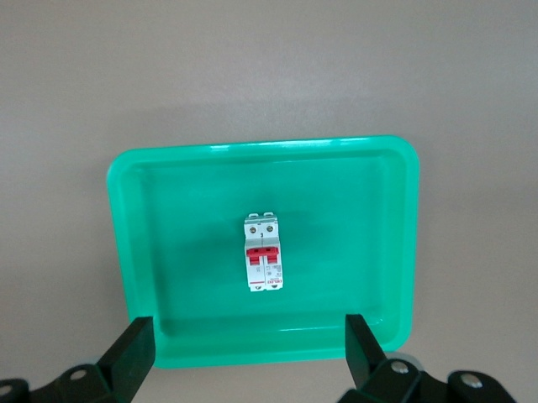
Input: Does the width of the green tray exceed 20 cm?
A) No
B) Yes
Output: B
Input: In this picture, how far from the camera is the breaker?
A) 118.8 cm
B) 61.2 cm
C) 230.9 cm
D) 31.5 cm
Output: D
